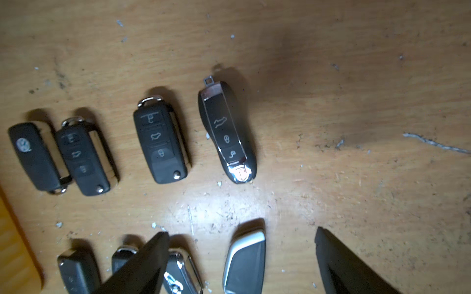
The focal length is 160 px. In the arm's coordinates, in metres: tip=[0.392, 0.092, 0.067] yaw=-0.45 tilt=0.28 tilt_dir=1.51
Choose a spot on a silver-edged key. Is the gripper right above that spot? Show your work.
Silver-edged key: pixel (244, 262)
Spot straight below the gripper: (245, 190)
Offset right in the image ≈ 0.000 m
Offset up in the image ≈ -0.062 m
Image right, in the arm's axes = (cos(yaw), sin(yaw)) = (cos(-0.45), sin(-0.45)) = (0.900, -0.435)
Image up, in the arm's axes = (-sin(yaw), cos(yaw)) = (0.435, 0.900)
Move = offset right × image right + offset up × image up = 0.000 × (0.900, -0.435) + (-0.062) × (0.435, 0.900) = (-0.027, -0.056) m
New position = tip + move = (0.392, 0.092) + (-0.027, -0.056) = (0.365, 0.036) m
Distance to move = √((-0.027)² + (-0.056)²) = 0.062 m
Lined up (within 0.02 m)? 0.062 ≥ 0.02, so no
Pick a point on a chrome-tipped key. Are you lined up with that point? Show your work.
Chrome-tipped key: pixel (226, 132)
Spot straight below the gripper: (245, 190)
Offset right in the image ≈ -0.014 m
Offset up in the image ≈ 0.053 m
Image right, in the arm's axes = (cos(yaw), sin(yaw)) = (cos(-0.45), sin(-0.45)) = (0.900, -0.435)
Image up, in the arm's axes = (-sin(yaw), cos(yaw)) = (0.435, 0.900)
Move = offset right × image right + offset up × image up = -0.014 × (0.900, -0.435) + 0.053 × (0.435, 0.900) = (0.010, 0.054) m
New position = tip + move = (0.392, 0.092) + (0.010, 0.054) = (0.402, 0.146) m
Distance to move = √(0.010² + 0.054²) = 0.055 m
Lined up (within 0.02 m)? 0.055 ≥ 0.02, so no
